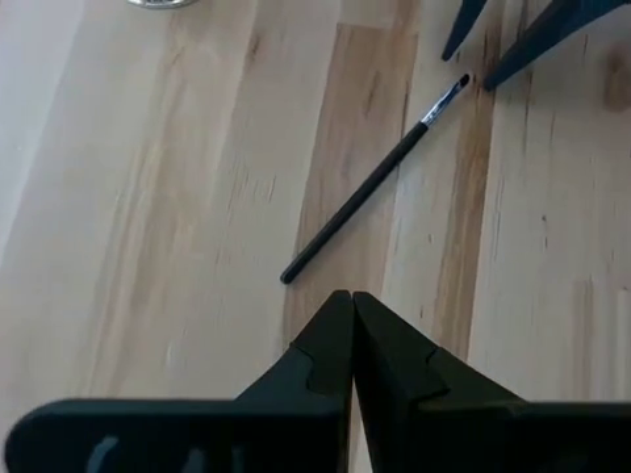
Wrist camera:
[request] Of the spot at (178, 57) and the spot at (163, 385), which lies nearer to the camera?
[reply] spot at (163, 385)
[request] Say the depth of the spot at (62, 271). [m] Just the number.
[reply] 0.199
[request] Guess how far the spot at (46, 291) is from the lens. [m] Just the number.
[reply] 0.197
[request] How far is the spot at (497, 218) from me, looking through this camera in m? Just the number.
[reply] 0.207
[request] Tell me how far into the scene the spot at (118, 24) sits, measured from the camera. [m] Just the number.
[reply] 0.226
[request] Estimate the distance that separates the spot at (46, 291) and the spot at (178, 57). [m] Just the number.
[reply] 0.133
